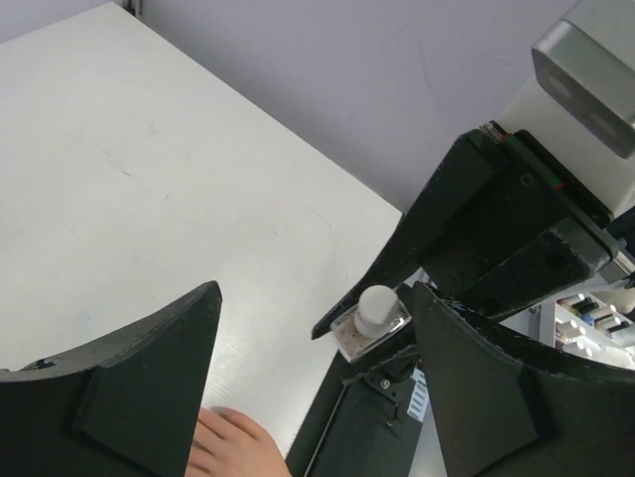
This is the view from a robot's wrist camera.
the depth at the spot at (352, 222)?

About 717 mm.

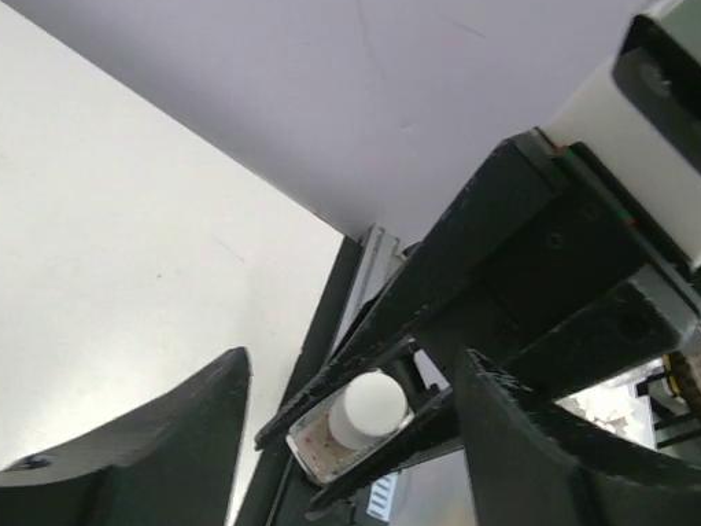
the depth at the spot at (88, 481)?

About 61 mm.

